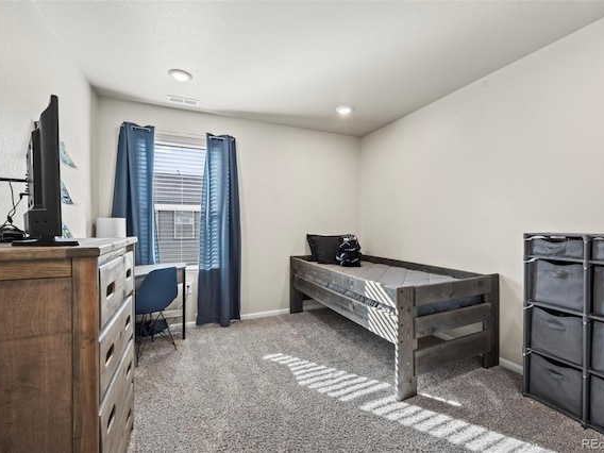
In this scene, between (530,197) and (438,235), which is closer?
(530,197)

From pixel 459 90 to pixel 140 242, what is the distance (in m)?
3.60

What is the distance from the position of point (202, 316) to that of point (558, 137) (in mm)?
3710

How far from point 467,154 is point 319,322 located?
2442 millimetres

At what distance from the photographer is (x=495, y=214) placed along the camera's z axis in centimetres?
237

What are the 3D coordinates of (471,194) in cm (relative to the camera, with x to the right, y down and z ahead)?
(159, -30, 257)

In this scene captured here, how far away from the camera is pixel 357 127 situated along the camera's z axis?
3.76 meters

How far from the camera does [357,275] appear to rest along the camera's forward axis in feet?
8.97

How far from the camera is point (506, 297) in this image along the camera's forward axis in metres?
2.29

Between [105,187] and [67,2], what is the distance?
5.76 ft

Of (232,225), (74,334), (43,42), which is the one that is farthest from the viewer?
(232,225)

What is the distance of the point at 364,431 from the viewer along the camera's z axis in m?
1.63

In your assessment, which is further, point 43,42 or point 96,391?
point 43,42

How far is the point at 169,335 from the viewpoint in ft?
9.97

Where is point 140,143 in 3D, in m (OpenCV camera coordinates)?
(-1.75, -0.91, 3.10)

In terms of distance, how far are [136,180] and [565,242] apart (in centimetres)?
374

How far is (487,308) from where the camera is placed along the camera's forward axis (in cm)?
229

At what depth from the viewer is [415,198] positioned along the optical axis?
126 inches

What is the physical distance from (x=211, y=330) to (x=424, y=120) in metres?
3.35

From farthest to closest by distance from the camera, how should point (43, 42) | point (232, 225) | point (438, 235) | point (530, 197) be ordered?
point (232, 225) → point (438, 235) → point (530, 197) → point (43, 42)

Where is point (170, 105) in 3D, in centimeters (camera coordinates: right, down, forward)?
(-147, -135, 319)

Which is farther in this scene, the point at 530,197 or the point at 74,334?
the point at 530,197

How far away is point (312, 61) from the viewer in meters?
2.24
